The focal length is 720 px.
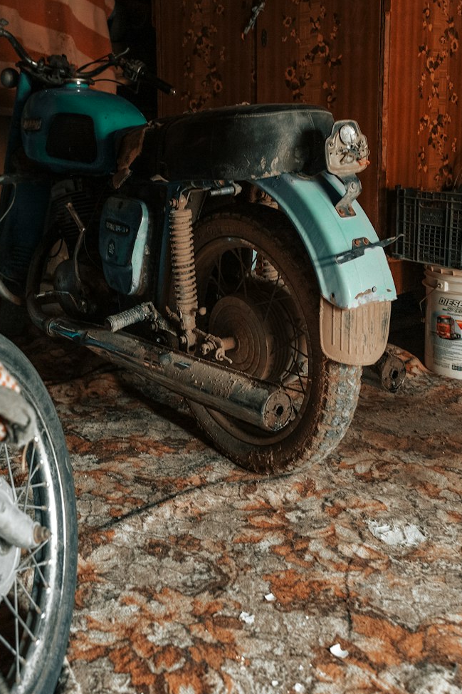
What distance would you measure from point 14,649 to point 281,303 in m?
1.17

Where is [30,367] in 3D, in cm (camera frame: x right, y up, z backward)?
(-37, -4, -132)

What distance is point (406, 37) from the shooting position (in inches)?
113

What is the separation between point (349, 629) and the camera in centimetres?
150

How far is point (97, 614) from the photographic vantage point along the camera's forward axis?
152cm

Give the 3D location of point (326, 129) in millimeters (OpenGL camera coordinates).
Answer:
(247, 562, -1838)

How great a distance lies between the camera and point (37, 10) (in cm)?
348

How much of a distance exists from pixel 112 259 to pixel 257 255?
447mm

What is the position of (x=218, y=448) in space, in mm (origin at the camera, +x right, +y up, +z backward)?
(-42, -299, -2232)

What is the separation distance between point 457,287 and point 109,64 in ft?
4.99

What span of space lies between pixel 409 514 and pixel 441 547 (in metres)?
0.15

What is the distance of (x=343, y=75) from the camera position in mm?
2981

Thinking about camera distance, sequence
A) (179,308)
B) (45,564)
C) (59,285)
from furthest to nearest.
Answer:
(59,285), (179,308), (45,564)

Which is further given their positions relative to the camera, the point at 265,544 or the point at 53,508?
the point at 265,544

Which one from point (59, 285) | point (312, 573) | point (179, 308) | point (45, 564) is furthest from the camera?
point (59, 285)

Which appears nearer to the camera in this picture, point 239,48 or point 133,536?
point 133,536

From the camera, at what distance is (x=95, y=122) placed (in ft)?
7.29

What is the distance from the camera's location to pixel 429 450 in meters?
2.26

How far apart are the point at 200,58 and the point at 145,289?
186cm

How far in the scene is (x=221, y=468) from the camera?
2.15 metres

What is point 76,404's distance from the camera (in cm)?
257

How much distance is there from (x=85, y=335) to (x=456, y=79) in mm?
2030

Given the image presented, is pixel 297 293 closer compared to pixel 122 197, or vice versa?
pixel 297 293
